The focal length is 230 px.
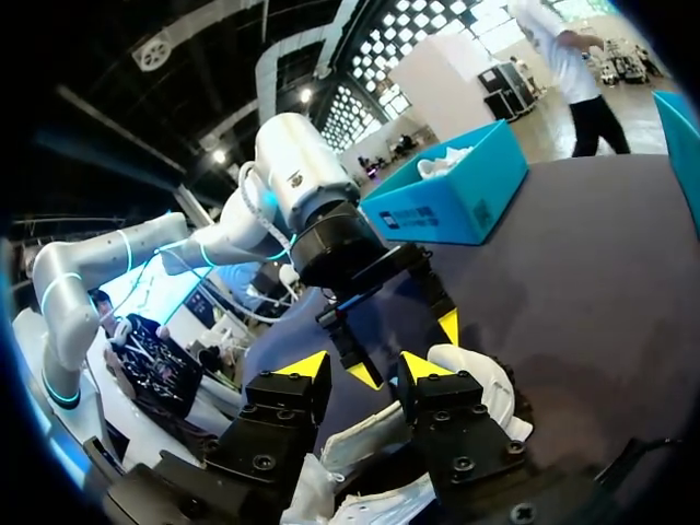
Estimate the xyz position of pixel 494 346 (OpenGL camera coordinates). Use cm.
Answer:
(14.6, -8.7, -22.0)

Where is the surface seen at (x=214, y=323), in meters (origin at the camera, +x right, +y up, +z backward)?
(-2.971, -1.067, -3.763)

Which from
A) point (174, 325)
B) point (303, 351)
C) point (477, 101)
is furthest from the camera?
point (477, 101)

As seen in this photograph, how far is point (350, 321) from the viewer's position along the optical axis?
47.8 cm

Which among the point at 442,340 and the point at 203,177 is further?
the point at 203,177

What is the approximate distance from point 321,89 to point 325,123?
4.389 ft

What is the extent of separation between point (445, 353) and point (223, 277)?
10.429 ft

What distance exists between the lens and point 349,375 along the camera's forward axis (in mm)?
343

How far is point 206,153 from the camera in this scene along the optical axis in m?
4.597

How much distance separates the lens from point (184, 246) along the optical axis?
1.430 ft

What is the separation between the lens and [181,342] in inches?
105.09

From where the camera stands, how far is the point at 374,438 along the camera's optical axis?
0.145m

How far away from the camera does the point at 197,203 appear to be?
16.356 ft

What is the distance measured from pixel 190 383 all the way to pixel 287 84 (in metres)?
6.823

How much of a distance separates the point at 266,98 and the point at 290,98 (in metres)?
1.073

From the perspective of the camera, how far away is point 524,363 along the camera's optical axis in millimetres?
178

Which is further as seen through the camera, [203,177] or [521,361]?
[203,177]

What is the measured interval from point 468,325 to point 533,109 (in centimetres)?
617.9

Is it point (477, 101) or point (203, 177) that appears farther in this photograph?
point (203, 177)

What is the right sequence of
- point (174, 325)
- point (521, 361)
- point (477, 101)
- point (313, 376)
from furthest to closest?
point (477, 101), point (174, 325), point (521, 361), point (313, 376)

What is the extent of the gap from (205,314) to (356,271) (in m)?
4.742

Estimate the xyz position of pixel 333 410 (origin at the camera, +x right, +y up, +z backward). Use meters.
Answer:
(-0.049, -0.214, -0.299)

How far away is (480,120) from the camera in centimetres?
394.1
